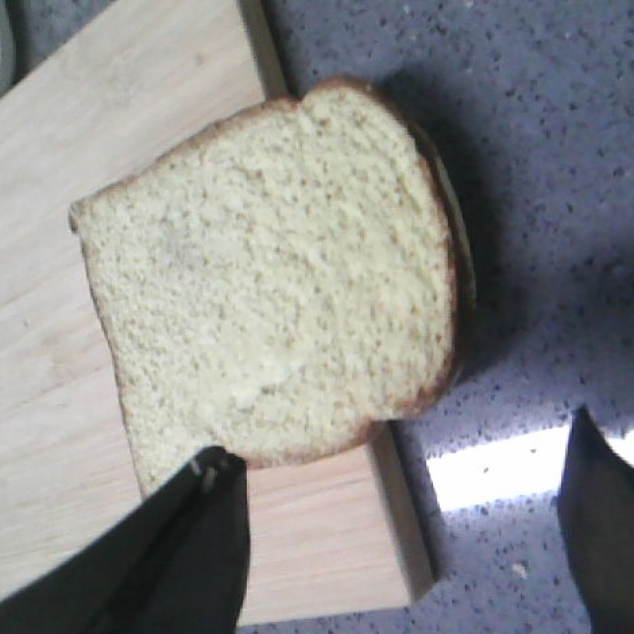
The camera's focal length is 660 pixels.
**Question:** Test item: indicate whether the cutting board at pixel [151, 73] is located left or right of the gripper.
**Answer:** For the cutting board at pixel [151, 73], it's left.

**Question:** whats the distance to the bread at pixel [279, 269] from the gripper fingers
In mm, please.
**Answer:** It measures 105 mm.

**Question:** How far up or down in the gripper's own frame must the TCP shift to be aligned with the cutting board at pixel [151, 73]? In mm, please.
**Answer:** It's 65 mm up.

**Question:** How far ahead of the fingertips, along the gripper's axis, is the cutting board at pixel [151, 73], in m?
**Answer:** Close to 0.171 m.

